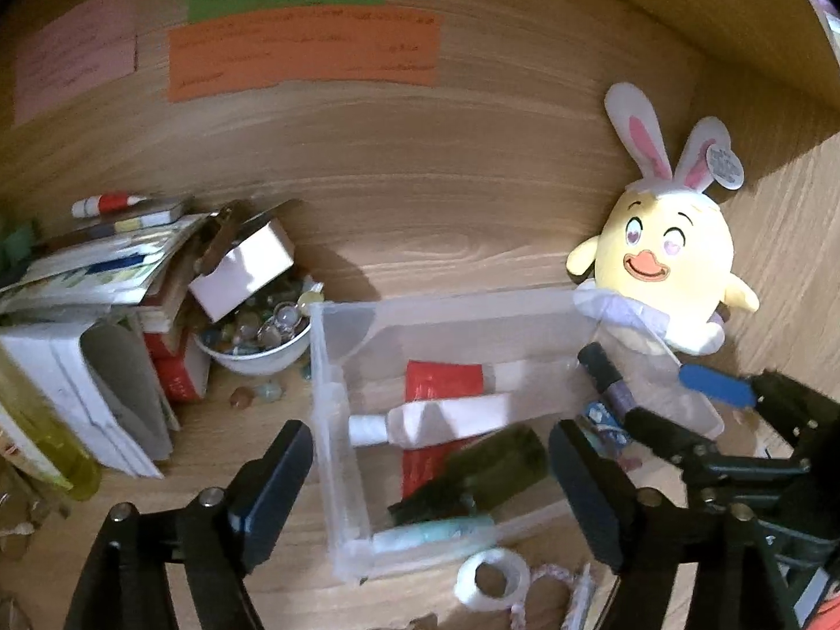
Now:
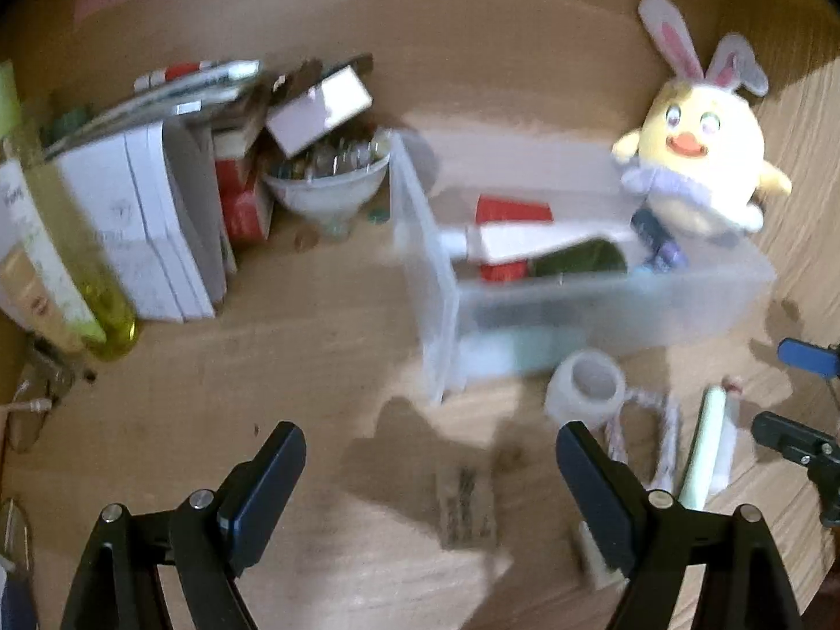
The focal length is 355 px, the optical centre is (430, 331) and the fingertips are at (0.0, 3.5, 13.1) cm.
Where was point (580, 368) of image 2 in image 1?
[482, 570]
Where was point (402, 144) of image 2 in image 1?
[321, 321]
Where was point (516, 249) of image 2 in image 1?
[438, 436]
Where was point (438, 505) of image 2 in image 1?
out of view
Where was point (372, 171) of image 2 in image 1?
[294, 340]
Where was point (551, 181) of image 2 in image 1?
[488, 334]
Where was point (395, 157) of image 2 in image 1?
[313, 334]
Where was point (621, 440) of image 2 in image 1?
[524, 616]
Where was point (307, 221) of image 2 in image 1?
[241, 378]
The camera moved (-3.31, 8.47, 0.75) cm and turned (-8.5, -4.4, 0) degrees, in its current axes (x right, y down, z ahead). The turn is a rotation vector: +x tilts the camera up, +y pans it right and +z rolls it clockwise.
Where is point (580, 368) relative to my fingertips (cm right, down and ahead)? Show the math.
In image 1: (482, 570)
Lens distortion: too large to triangulate
Depth by eye: about 17.1 cm
Right of the camera: about 7.7 cm
Down from the camera: about 1.9 cm
Offset = (right, down, depth) - fingertips = (7.7, 1.9, 17.1) - (0.0, 3.5, 13.1) = (7.7, -1.6, 4.0) cm
Between the fingers? no
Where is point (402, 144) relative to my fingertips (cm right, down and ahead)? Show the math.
In image 1: (321, 321)
Lens distortion: too large to triangulate
Depth by eye: about 20.0 cm
Right of the camera: about -1.8 cm
Down from the camera: about -11.7 cm
Offset = (right, down, depth) - fingertips = (-1.8, -11.7, 20.0) - (0.0, 3.5, 13.1) = (-1.8, -15.2, 6.9) cm
Between the fingers? no
